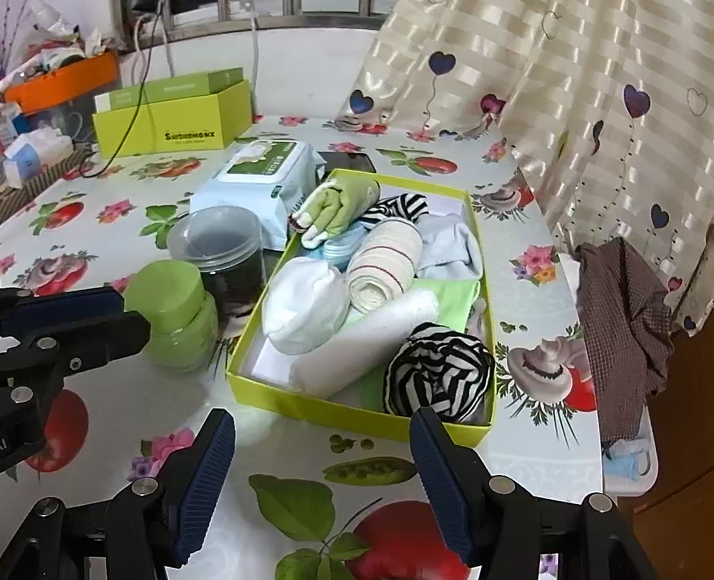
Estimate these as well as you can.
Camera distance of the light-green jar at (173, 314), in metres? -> 0.184 metres.
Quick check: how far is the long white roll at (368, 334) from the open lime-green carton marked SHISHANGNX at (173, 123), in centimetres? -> 51.7 centimetres.
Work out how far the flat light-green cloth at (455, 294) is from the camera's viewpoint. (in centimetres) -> 22.8 centimetres.
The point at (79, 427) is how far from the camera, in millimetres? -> 172 millimetres.
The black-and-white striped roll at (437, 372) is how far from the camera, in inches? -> 7.7 inches.
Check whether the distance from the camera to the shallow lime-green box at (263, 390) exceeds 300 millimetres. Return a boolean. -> False
